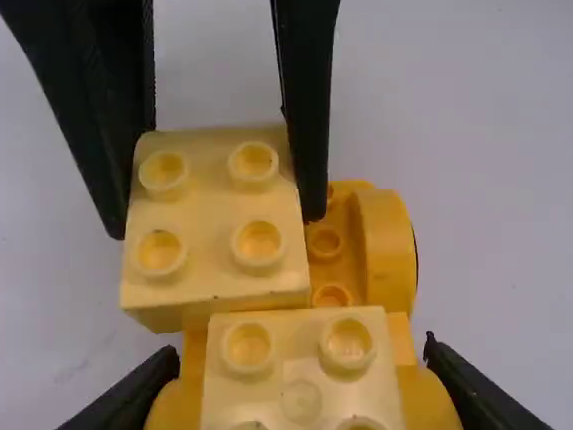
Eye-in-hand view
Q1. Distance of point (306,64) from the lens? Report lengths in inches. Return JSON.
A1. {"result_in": 2.6}

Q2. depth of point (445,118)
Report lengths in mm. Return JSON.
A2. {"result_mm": 159}

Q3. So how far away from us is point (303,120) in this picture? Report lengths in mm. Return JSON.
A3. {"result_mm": 71}

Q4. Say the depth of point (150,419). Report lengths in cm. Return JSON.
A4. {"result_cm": 6.2}

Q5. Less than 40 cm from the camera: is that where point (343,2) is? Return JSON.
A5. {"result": true}

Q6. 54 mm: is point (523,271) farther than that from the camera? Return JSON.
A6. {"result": true}

